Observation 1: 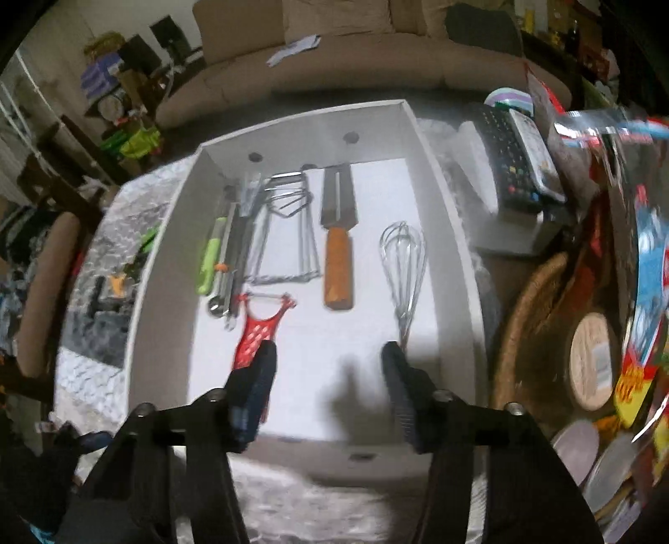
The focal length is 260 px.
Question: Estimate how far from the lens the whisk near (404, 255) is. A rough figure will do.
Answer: 0.29 m

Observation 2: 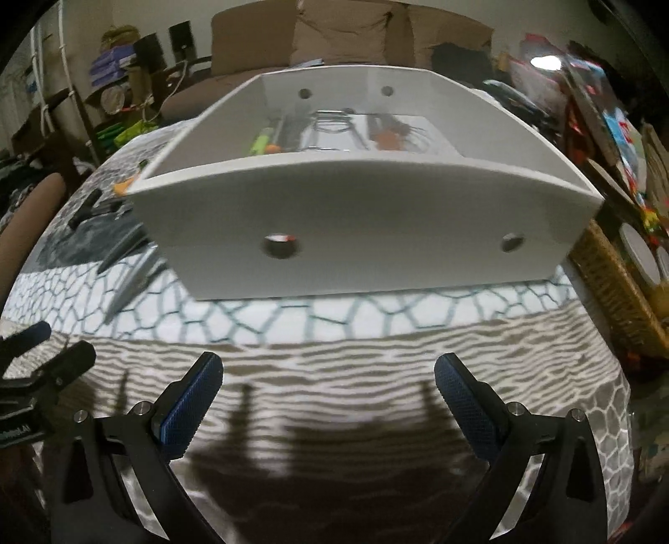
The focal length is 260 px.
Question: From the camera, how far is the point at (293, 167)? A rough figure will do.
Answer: 0.10 m

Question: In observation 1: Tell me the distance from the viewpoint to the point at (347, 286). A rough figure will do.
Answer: 0.27 m

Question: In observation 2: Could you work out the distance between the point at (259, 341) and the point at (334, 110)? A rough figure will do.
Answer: 0.42 m

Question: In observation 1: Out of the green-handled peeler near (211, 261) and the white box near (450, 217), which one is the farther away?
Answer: the green-handled peeler

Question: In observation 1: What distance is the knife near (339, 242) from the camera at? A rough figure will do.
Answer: 0.29 m

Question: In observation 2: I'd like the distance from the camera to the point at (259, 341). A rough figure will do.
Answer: 0.16 m

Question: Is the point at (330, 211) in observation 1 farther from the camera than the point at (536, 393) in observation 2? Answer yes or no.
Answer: yes

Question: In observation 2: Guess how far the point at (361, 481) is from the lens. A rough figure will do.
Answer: 0.11 m

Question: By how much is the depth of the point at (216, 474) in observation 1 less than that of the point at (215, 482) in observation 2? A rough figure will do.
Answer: 0.06 m

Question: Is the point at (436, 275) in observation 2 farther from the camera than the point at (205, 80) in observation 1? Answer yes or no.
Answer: no

